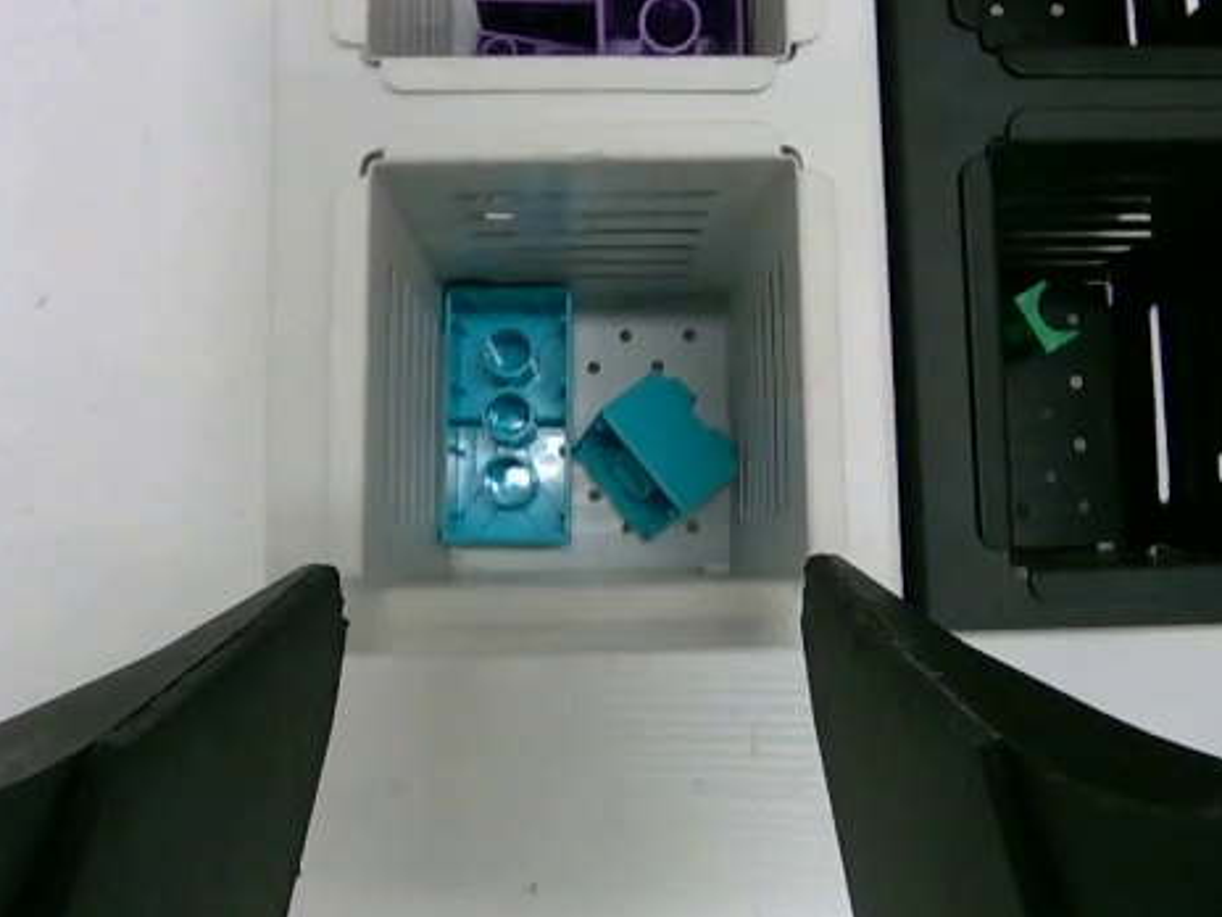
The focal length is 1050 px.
Q1. Any idea how wide the white bin at (693, 243) is? (Unit: inches) Digits only.
A1. 3.4

Q2. How far into the scene is the teal plastic brick at (646, 451), counting from the camera? (Unit: inches) Digits only.
A2. 9.7

